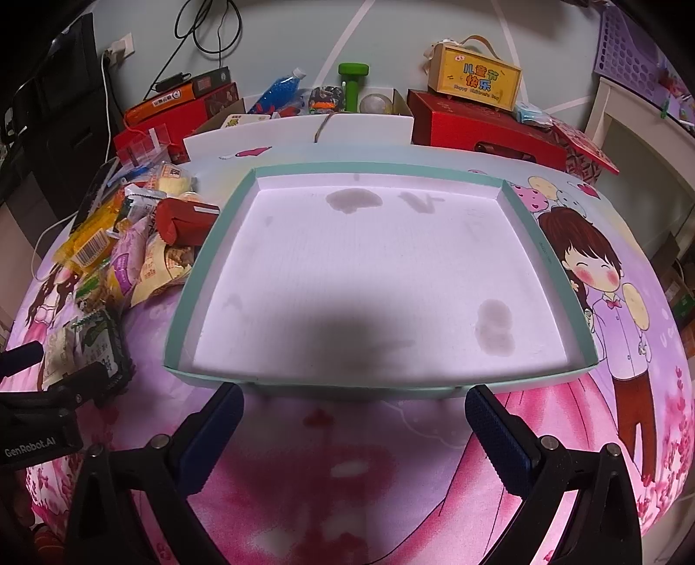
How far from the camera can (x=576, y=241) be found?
226 millimetres

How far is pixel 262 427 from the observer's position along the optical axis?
14.0cm

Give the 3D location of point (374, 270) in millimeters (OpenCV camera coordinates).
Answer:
(17, -27, 201)

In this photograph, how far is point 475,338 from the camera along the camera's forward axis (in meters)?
0.169

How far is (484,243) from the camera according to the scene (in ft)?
0.730

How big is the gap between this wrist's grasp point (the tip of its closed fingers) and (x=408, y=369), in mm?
44

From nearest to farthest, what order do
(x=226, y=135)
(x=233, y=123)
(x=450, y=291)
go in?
(x=450, y=291) → (x=226, y=135) → (x=233, y=123)

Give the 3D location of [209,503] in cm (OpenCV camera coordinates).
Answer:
(-8.5, 11.7, 10.9)

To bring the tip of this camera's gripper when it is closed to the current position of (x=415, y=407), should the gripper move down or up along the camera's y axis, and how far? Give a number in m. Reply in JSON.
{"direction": "down", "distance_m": 0.023}

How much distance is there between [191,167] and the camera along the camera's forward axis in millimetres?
330

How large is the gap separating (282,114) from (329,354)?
1.779ft

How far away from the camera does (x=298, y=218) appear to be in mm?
237

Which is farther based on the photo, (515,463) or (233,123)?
(233,123)

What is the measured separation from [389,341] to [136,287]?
202mm

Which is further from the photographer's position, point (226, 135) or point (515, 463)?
point (226, 135)

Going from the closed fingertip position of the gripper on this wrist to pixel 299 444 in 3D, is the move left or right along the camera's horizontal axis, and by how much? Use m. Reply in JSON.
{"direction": "left", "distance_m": 0.031}

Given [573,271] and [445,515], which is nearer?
[445,515]

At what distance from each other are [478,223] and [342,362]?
0.639ft

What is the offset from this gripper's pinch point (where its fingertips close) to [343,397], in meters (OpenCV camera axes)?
(-0.006, 0.015, 0.017)

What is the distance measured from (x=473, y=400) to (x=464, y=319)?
0.295 feet

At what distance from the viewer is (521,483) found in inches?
2.15

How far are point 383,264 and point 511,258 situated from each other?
123 millimetres

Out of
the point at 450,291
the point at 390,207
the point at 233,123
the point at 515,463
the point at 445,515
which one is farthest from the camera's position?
the point at 233,123

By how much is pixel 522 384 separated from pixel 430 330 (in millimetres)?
71

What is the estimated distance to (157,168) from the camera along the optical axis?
235 mm

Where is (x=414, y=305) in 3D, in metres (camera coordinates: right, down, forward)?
(0.044, -0.001, 0.184)

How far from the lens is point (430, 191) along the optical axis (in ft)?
0.872
